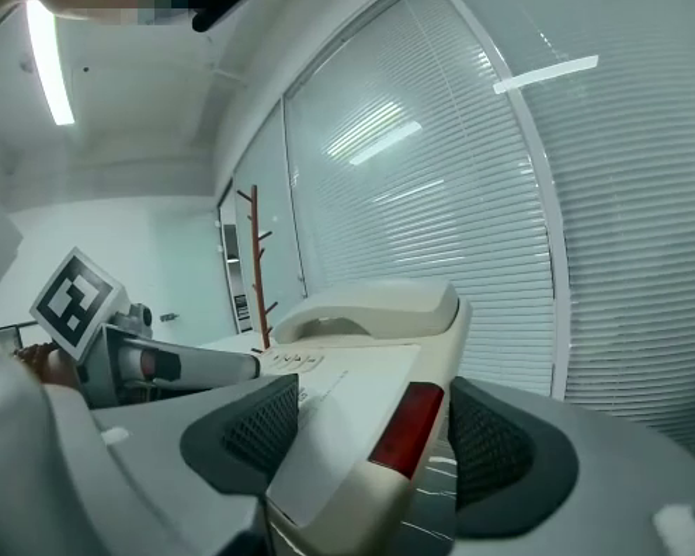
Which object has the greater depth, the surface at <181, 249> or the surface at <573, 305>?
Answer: the surface at <181, 249>
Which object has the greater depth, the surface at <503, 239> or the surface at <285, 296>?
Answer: the surface at <285, 296>
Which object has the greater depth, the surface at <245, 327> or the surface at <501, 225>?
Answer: the surface at <245, 327>
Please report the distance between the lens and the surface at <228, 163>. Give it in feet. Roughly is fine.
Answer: around 8 feet
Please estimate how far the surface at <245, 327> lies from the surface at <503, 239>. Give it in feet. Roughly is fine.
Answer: around 12 feet
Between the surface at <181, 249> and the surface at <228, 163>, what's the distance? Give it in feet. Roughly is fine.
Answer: around 5 feet
